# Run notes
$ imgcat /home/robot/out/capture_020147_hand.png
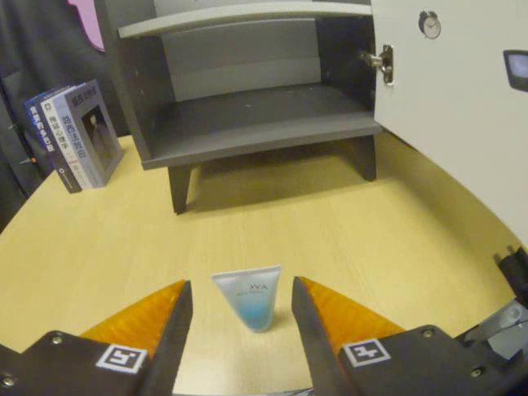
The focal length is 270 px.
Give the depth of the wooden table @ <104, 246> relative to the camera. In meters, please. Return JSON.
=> {"estimate_m": 0.385}
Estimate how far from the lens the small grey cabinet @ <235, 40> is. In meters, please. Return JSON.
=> {"estimate_m": 0.484}
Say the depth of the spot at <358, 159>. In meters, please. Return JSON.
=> {"estimate_m": 0.450}
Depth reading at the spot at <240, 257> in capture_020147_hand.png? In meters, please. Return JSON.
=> {"estimate_m": 0.351}
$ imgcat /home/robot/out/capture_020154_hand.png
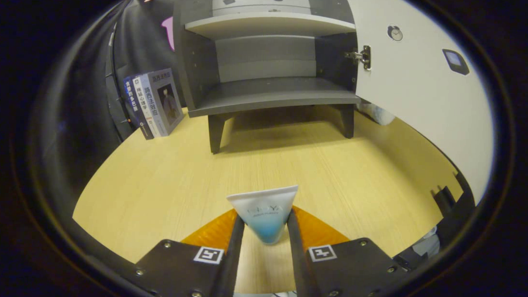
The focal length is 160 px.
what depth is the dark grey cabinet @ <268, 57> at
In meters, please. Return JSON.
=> {"estimate_m": 0.453}
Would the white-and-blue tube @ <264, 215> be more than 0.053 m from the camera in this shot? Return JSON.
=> {"estimate": true}
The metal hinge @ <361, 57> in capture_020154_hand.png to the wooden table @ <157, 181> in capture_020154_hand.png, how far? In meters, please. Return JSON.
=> {"estimate_m": 0.535}
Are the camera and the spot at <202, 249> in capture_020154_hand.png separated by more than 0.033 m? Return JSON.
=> {"estimate": true}
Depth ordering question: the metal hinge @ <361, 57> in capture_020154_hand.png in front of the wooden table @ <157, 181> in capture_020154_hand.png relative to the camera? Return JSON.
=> {"estimate": true}
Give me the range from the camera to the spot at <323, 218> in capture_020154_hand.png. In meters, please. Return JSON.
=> {"estimate_m": 0.197}
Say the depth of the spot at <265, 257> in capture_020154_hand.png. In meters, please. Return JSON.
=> {"estimate_m": 0.157}
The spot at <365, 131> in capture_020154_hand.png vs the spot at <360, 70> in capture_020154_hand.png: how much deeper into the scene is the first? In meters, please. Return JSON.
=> {"estimate_m": 0.138}
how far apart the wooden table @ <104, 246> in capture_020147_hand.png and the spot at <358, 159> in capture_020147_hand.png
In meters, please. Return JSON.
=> {"estimate_m": 0.469}
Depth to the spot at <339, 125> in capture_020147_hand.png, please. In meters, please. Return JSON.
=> {"estimate_m": 0.371}
